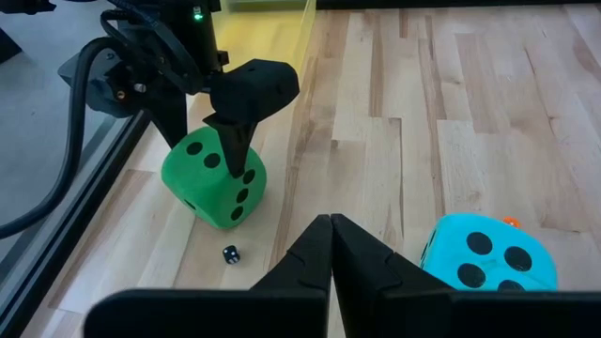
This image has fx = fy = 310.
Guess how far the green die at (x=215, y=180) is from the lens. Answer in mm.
280 mm.

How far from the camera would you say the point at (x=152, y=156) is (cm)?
40.8 cm.

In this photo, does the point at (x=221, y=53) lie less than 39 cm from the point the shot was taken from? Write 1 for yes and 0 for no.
1

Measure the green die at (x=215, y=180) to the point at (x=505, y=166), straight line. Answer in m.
0.315 m.

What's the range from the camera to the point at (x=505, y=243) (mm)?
214 mm.

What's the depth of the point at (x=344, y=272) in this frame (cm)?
8.4 cm.

